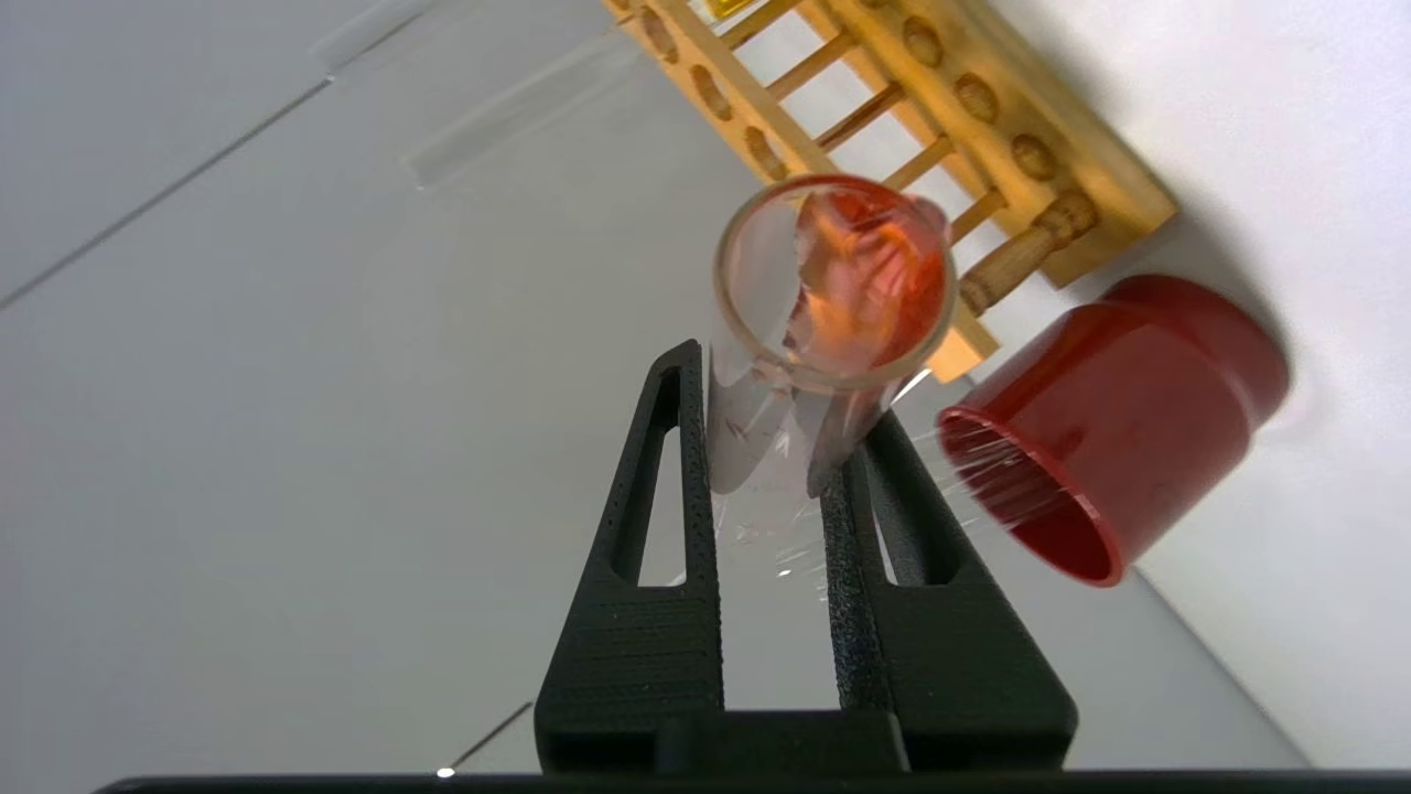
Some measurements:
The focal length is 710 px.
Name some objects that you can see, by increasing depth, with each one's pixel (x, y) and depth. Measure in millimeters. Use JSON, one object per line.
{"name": "red plastic cup", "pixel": [1113, 421], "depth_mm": 227}
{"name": "wooden test tube rack", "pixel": [980, 106], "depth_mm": 261}

